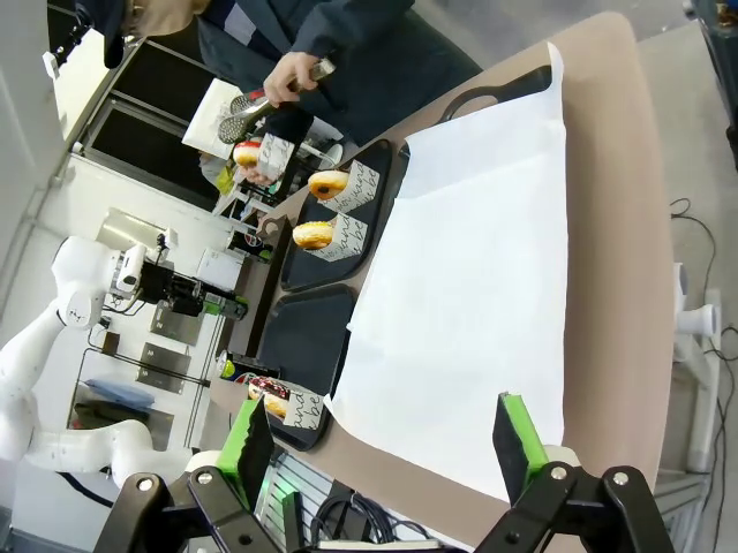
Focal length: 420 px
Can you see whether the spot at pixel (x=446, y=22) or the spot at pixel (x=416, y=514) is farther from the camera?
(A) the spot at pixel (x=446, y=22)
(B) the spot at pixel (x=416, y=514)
(A) the spot at pixel (x=446, y=22)
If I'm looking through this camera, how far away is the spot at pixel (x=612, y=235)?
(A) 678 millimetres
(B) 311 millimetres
(B) 311 millimetres
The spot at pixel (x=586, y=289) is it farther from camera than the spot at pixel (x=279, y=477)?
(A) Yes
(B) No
(B) No
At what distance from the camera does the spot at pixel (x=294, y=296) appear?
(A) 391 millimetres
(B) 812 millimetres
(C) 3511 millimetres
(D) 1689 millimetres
(B) 812 millimetres
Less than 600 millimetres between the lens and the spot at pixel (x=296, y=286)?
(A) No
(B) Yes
(A) No
